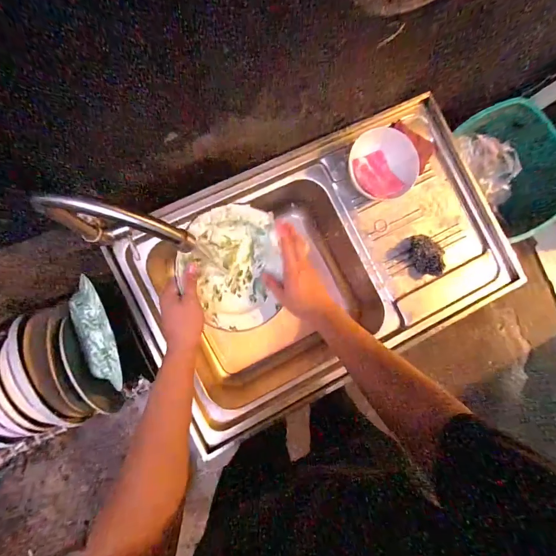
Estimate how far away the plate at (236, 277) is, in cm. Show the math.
Opposite edges: (229, 203), (229, 331)
Actual span ~ 22.5 cm
Span in pixels = 331 - 203 = 128 px
Focal length ~ 330 px
Depth = focal length * actual span / span in pixels = 330 * 22.5 / 128 = 58.0 cm
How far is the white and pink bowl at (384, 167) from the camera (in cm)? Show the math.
Opposite edges: (383, 126), (383, 200)
Actual span ~ 15.7 cm
Span in pixels = 200 - 126 = 74 px
Depth = focal length * actual span / span in pixels = 330 * 15.7 / 74 = 70.0 cm
